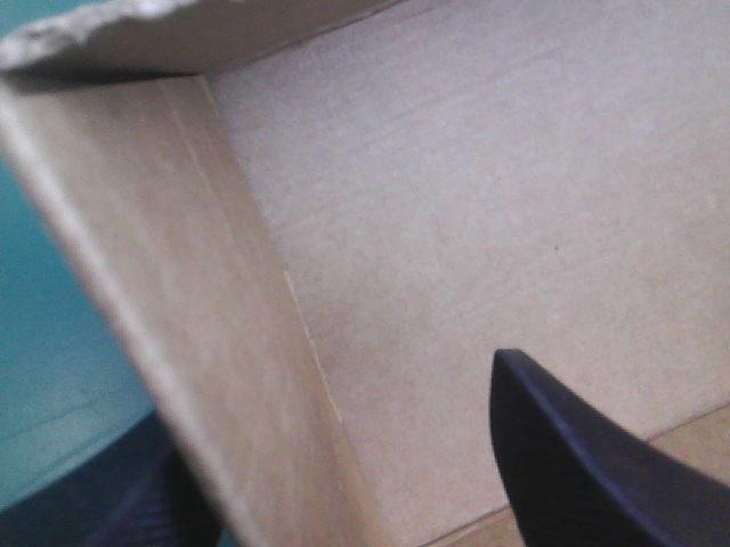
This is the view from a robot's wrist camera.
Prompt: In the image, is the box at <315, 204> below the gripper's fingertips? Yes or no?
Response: No.

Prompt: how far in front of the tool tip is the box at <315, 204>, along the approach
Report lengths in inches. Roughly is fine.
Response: About 4 inches.

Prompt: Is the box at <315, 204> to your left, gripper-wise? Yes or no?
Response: Yes.

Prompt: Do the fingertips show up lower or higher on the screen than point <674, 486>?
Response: Higher.

